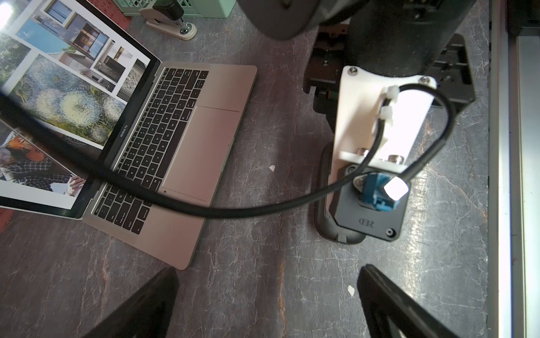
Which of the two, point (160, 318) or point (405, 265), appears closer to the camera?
point (160, 318)

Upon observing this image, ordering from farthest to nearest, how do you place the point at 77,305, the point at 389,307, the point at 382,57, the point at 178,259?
the point at 77,305, the point at 178,259, the point at 382,57, the point at 389,307

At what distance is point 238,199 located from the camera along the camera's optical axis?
0.860 feet

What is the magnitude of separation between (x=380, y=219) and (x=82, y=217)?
419 mm

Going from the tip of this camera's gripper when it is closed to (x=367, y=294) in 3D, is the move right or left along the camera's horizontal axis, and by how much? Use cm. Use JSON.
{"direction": "right", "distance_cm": 4.6}

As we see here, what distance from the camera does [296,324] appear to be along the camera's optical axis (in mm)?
202

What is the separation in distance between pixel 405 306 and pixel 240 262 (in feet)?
0.65

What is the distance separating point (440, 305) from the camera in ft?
0.59

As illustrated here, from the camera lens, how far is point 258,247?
0.772 ft

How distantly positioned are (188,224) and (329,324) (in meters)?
0.20

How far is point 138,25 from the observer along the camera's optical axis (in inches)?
18.38

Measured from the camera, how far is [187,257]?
0.801ft

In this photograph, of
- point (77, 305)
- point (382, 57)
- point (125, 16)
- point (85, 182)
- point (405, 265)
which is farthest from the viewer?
point (125, 16)

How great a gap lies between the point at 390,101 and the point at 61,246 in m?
0.48

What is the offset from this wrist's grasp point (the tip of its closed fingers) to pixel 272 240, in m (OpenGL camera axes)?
(0.005, -0.034, -0.139)

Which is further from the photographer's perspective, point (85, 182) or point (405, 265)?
point (85, 182)

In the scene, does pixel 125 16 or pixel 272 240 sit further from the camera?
pixel 125 16

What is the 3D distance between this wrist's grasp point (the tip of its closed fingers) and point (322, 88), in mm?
117

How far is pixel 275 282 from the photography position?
21.9 centimetres

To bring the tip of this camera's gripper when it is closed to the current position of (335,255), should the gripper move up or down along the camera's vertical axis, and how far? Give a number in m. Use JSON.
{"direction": "down", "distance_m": 0.042}

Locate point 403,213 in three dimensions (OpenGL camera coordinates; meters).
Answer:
(0.063, -0.020, -0.088)

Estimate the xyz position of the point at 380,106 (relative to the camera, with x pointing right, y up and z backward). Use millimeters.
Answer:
(58, 30, -98)

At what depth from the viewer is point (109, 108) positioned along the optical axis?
0.33 metres

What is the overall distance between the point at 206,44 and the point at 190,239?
34.8 cm

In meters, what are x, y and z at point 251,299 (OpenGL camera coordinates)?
(-0.020, -0.143, -0.220)

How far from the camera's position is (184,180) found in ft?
0.93

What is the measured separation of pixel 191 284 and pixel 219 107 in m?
0.24
